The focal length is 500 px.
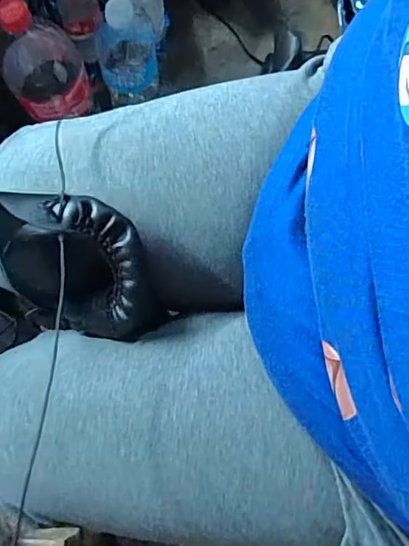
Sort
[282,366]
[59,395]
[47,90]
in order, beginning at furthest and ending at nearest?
[47,90] > [59,395] > [282,366]

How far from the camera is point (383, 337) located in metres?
0.197

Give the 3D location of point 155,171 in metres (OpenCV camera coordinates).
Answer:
(-0.032, -0.065, 0.319)

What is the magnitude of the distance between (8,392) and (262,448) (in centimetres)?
16.2

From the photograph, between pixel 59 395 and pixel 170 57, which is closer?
pixel 59 395

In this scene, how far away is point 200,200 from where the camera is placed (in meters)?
0.322

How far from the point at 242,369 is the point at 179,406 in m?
0.046

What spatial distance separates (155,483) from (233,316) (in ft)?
0.416

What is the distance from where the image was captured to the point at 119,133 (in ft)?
1.089

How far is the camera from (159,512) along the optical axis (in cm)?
30.2

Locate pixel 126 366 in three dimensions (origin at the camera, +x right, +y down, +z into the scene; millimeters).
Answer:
(-51, 60, 324)

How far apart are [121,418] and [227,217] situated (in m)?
0.142

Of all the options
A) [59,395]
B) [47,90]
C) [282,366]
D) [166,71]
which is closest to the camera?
[282,366]

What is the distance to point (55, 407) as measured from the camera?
1.017 feet

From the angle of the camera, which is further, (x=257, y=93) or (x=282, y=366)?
(x=257, y=93)

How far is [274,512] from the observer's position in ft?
0.984

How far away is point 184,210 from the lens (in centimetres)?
32.4

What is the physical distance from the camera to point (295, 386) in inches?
11.07

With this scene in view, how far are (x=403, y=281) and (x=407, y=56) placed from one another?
2.97 inches

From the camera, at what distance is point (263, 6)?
2.729ft

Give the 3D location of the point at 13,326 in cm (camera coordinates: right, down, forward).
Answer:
(-24.6, 6.8, 63.9)

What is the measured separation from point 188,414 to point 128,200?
13.8 centimetres
